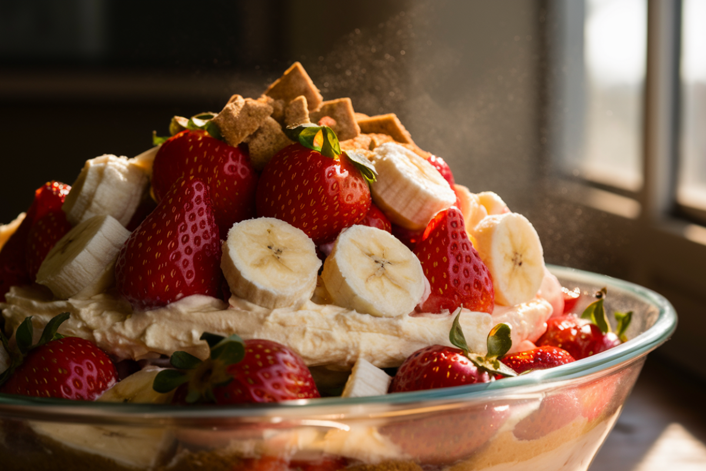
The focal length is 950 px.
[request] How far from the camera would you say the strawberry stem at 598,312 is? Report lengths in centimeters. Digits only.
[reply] 36.5
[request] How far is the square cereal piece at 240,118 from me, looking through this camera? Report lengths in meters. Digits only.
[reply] 0.332
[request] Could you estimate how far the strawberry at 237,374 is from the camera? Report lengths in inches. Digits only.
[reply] 10.4
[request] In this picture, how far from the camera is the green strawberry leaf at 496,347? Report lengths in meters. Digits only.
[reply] 0.291
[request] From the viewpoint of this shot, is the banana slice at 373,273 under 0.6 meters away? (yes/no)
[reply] yes
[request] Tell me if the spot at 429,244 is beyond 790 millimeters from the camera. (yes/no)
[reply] no
